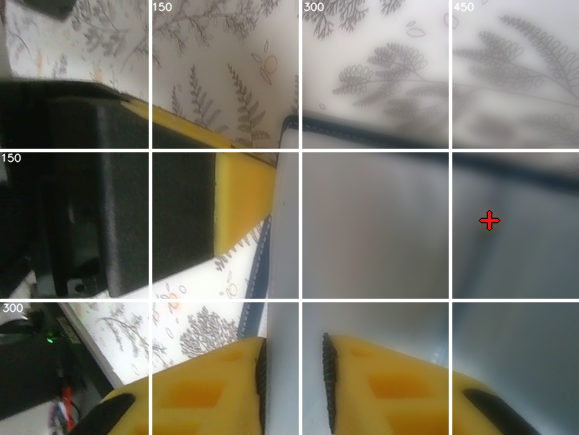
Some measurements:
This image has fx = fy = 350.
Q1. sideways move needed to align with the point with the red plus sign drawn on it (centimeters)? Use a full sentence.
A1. In the left-right direction, the point with the red plus sign drawn on it is displaced from the claw by 5.5 centimeters right.

